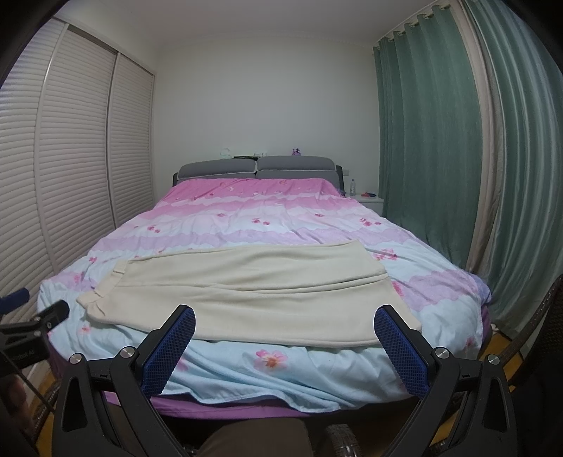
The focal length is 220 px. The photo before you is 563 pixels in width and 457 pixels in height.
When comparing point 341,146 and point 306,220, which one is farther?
point 341,146

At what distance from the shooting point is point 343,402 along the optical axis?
329 mm

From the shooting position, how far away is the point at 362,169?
102.43 inches

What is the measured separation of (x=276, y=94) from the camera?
2.233m

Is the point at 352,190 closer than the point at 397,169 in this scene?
No

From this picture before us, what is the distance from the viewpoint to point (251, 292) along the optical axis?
581 mm

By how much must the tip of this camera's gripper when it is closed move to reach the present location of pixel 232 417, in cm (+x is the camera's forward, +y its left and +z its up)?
(10.9, 7.8, -22.5)

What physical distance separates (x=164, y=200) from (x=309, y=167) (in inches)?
60.60

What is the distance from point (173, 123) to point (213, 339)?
9.173ft

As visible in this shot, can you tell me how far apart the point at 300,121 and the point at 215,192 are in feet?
4.802

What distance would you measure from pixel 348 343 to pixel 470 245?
1.534 metres

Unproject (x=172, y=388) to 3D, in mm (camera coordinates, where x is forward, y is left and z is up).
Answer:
(276, 195, -254)

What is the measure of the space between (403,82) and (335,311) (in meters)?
2.473

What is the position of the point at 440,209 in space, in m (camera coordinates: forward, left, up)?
(1.545, -1.386, 0.293)

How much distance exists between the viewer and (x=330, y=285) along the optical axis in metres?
0.599

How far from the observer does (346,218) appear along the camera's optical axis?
3.686 ft

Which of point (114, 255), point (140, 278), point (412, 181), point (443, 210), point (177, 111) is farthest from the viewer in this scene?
point (177, 111)

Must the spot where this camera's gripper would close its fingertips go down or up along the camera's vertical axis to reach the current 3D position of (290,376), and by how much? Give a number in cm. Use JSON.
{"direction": "down", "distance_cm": 20.8}

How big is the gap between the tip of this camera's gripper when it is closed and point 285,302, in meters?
0.431

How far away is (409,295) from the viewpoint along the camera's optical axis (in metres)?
0.564

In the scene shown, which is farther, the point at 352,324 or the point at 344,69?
the point at 344,69

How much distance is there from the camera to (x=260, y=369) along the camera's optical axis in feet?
1.122

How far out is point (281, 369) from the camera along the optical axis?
0.345 m

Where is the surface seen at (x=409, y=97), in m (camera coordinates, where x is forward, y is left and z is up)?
(1.605, -1.305, 1.515)

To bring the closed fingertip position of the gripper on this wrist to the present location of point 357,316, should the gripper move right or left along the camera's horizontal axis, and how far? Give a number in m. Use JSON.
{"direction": "right", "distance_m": 0.178}

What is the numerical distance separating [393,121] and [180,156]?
8.519 ft

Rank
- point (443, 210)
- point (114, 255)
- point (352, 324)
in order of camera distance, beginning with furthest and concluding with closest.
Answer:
point (443, 210) → point (114, 255) → point (352, 324)
